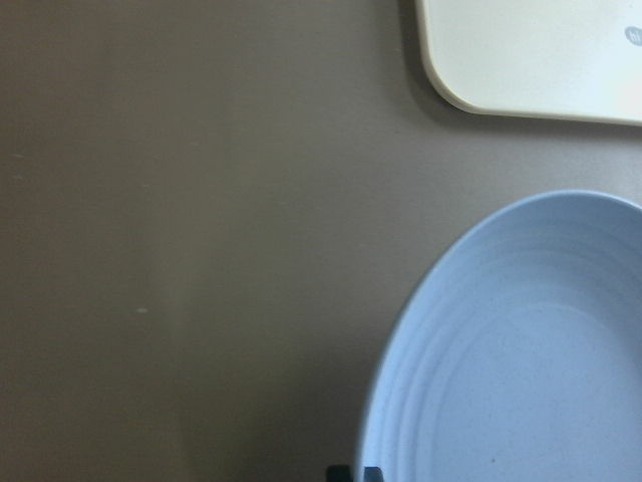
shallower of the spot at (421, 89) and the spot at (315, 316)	The spot at (315, 316).
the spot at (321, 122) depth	0.257m.
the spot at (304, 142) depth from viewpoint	0.251m.
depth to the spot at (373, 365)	0.241m.
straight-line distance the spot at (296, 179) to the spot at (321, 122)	0.038m.
